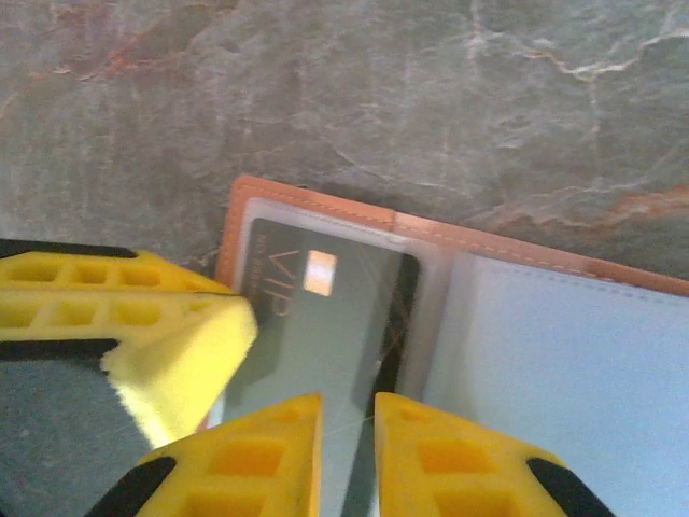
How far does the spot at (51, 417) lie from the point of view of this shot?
8 cm

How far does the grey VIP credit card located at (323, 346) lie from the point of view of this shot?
12 cm

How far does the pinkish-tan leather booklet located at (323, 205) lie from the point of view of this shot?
12 cm

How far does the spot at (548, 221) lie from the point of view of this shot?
9 cm

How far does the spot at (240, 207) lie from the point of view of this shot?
14 cm

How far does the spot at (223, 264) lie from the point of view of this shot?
14 cm

